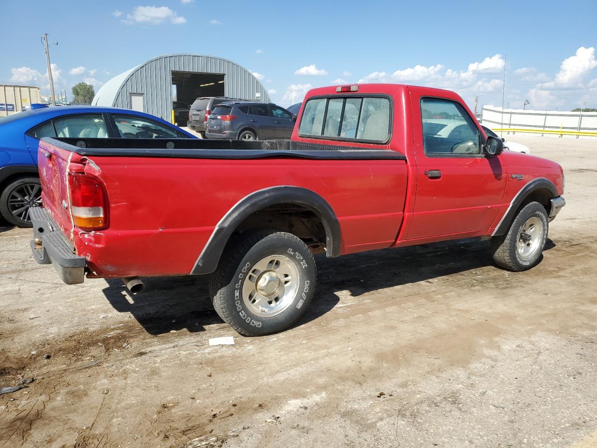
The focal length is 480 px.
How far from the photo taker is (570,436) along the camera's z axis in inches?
104

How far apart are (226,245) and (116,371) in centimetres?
111

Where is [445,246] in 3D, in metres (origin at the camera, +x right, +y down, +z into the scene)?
(2.04, 0.31, 6.71)

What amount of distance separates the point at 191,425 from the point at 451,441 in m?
1.41

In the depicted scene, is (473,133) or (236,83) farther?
(236,83)

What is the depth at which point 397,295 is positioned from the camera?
4.74 metres

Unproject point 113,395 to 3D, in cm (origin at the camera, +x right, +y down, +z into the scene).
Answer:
(-112, 103, 292)

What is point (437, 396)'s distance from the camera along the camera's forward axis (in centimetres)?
300

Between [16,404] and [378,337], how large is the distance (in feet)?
8.12

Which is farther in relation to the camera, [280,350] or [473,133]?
[473,133]

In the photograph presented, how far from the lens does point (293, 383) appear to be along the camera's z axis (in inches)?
122

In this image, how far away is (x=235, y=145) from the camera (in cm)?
540

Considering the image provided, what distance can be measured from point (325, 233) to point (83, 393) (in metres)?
2.15

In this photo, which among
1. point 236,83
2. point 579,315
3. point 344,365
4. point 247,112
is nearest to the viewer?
point 344,365

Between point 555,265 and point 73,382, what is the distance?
541cm

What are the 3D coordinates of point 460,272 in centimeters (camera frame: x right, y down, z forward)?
(186, 56, 557)

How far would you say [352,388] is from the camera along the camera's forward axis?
3.06 metres

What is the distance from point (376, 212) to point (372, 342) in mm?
1065

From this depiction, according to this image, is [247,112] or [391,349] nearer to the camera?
[391,349]

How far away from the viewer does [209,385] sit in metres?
3.05

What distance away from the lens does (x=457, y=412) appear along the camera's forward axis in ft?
9.32

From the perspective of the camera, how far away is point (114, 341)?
3605mm

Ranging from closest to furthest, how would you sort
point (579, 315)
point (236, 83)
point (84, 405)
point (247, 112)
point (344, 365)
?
1. point (84, 405)
2. point (344, 365)
3. point (579, 315)
4. point (247, 112)
5. point (236, 83)
